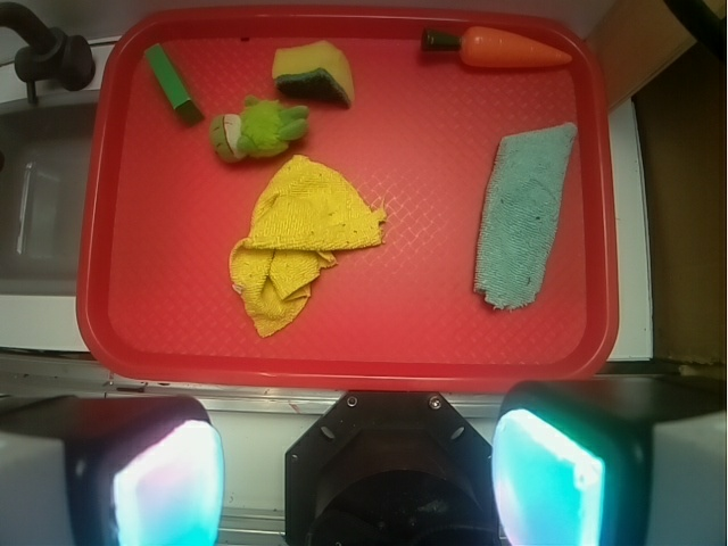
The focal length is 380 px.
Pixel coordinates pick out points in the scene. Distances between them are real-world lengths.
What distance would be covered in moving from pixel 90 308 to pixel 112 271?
0.112ft

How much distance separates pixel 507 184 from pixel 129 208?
305 millimetres

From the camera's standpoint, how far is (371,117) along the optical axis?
30.3 centimetres

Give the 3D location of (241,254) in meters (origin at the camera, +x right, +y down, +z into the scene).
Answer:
(-0.078, -0.018, 0.280)

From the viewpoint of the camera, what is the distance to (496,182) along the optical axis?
28.9 cm

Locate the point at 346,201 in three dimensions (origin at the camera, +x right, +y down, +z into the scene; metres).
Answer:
(0.000, -0.059, 0.288)

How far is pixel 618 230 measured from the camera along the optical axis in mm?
297

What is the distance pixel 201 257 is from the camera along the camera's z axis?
0.297 meters

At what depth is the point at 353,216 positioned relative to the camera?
28.8 cm

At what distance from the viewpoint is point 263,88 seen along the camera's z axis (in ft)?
1.011

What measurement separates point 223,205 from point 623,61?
341mm

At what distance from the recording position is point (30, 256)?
1.007 feet

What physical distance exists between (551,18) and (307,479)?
16.31 inches

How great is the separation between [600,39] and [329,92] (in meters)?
0.234

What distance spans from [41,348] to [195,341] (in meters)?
0.141

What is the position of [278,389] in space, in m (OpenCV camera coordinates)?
(-0.053, 0.086, 0.290)

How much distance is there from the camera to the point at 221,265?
0.296 meters

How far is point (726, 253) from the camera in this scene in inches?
9.00
